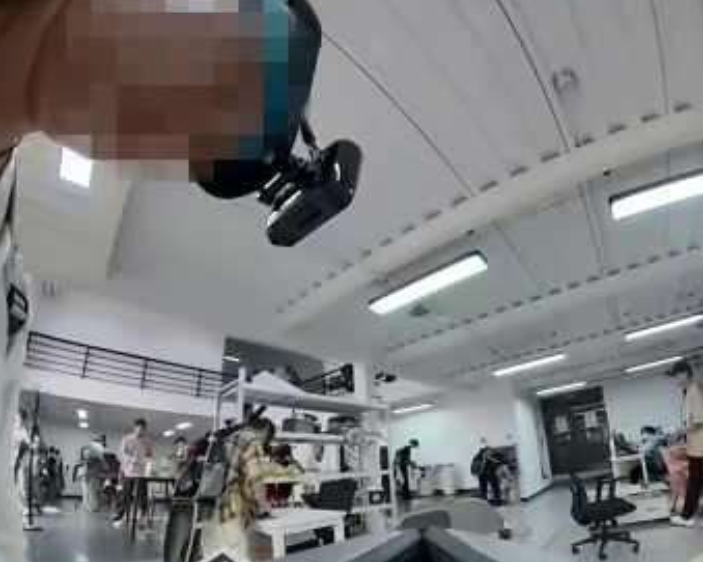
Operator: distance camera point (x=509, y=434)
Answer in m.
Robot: 4.099
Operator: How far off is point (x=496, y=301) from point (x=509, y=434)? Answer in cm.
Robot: 230.3
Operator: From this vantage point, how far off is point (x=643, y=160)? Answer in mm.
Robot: 1762
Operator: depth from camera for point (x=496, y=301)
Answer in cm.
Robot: 367.3
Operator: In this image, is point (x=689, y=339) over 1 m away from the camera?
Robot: yep
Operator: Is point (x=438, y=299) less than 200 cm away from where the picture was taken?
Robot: nope
